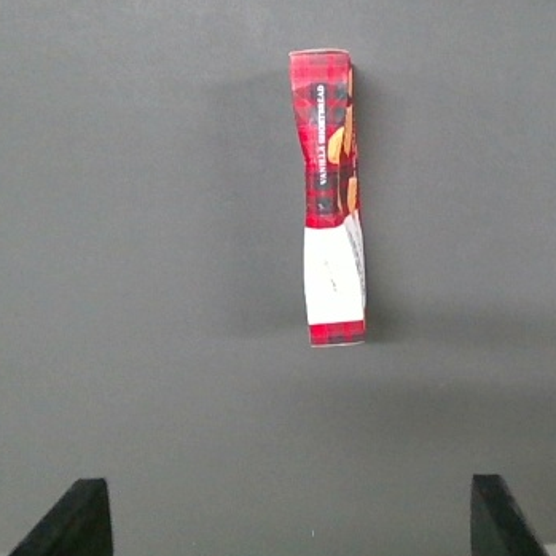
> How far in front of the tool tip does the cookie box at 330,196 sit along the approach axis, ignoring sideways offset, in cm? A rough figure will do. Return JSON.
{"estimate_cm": 30}
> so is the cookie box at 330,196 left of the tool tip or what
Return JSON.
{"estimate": false}
